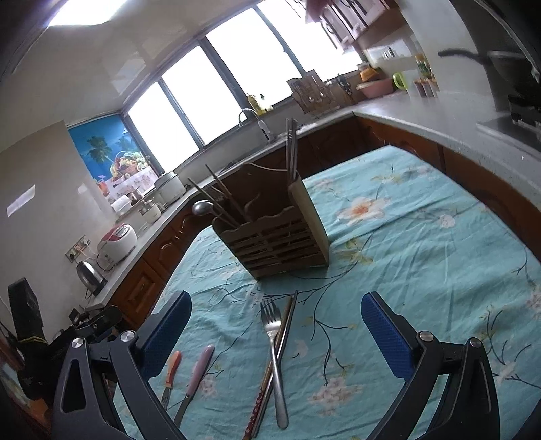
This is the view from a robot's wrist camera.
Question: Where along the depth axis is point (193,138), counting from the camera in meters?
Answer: 1.90 m

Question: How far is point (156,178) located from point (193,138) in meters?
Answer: 0.63 m

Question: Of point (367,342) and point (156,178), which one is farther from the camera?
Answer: Point (156,178)

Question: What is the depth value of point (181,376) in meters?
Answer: 0.25 m

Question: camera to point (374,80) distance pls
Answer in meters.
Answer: 1.17 m

